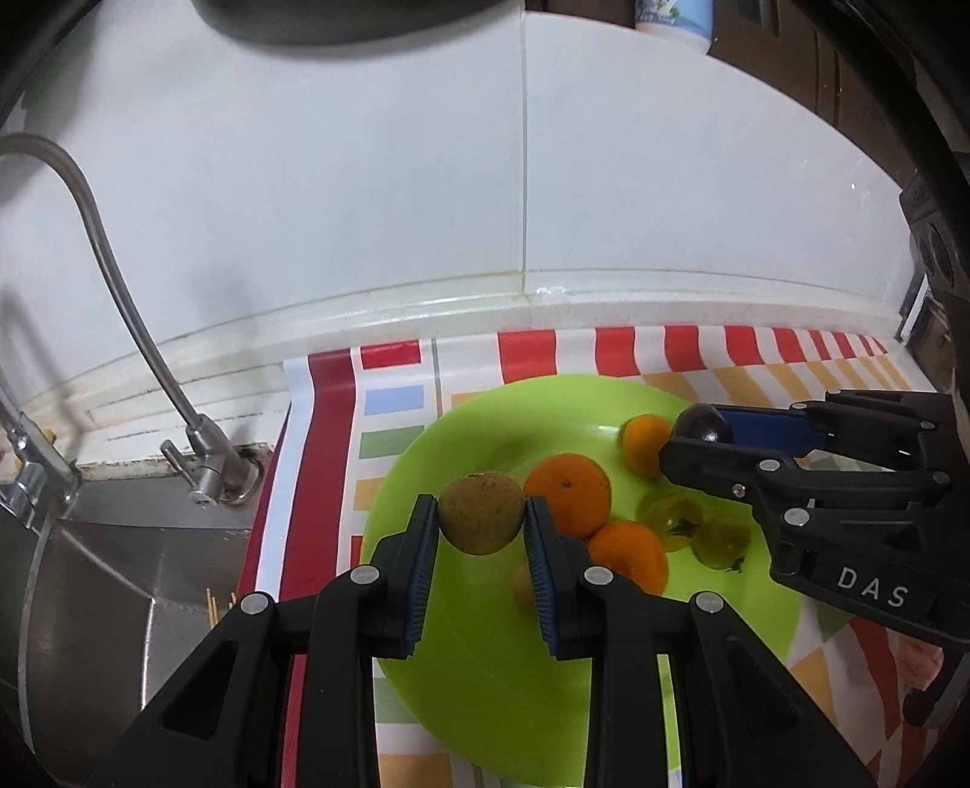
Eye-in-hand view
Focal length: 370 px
Input: With the gripper opened to 10 mm, will the brown kiwi seen at [483, 507] fit between the fingers?
Output: No
Input: What distance separates the green plate from the camera?
Output: About 116 mm
